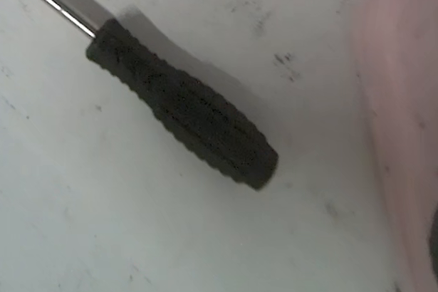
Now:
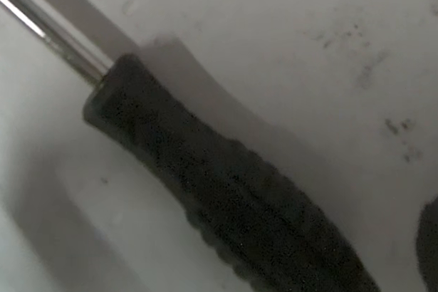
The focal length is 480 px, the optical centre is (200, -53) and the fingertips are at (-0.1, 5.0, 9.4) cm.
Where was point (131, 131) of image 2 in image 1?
[116, 57]
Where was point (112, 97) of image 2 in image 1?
[104, 38]
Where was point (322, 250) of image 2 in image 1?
[238, 125]
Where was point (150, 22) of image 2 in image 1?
[123, 2]
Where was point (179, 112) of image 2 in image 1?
[145, 50]
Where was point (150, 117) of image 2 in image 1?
[128, 50]
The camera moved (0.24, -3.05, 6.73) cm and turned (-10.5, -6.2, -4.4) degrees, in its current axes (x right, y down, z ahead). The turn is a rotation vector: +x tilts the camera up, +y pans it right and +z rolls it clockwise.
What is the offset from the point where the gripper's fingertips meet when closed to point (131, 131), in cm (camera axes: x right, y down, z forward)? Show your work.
Same point in image 1: (116, 57)
Lens distortion: small
Without the rotation = (116, 57) rotated by (10.5, 6.2, 4.4) degrees = (166, -38)
Parallax in y = -38 - 131 = -169 px
Pixels from centre = -38 - (-53) = 15 px
Depth = (focal length * move down - pixels from centre * move ahead) / parallax = (480 * (-3.05) - 15 * 6.73) / (-169) = (-1464 - 100.95) / (-169) = -1564.95 / (-169) = 9.3 cm
Right of the camera: about -1.3 cm
Down from the camera: about 3.3 cm
From the fingertips = (right, down, depth) - fingertips = (-1.3, 3.3, 9.3) - (-0.1, 5.0, 9.4) = (-1.2, -1.7, -0.1) cm
If I closed now, would that point be between the fingertips? maybe
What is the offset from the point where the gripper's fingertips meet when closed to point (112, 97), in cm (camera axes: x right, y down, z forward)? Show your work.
Same point in image 1: (104, 38)
Lens distortion: small
Without the rotation = (104, 38) rotated by (10.5, 6.2, 4.4) degrees = (155, -57)
Parallax in y = -57 - 97 = -154 px
Pixels from centre = -57 - (-53) = -4 px
Depth = (focal length * move down - pixels from centre * move ahead) / parallax = (480 * (-3.05) - (-4) * 6.73) / (-154) = (-1464 - (-26.92)) / (-154) = -1437.08 / (-154) = 9.3 cm
Right of the camera: about -1.7 cm
Down from the camera: about 2.7 cm
From the fingertips = (right, down, depth) - fingertips = (-1.7, 2.7, 9.3) - (-0.1, 5.0, 9.4) = (-1.6, -2.3, -0.1) cm
If I closed now, would that point be between the fingertips? no
